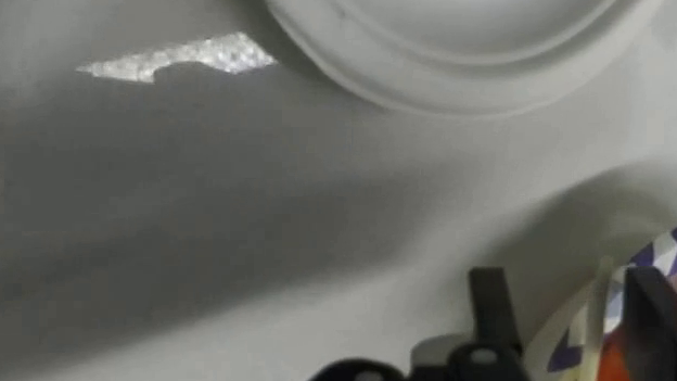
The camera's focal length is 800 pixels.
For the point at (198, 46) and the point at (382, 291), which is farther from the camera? The point at (382, 291)
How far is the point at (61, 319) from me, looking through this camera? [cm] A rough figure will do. 15 centimetres
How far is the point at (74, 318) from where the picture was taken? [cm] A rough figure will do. 16 centimetres
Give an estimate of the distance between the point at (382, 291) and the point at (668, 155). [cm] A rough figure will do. 11 centimetres
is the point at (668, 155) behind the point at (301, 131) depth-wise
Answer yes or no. Yes
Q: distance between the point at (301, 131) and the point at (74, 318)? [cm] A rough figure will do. 6 centimetres
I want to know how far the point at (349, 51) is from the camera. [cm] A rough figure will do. 15 centimetres
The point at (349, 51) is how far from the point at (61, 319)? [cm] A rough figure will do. 7 centimetres
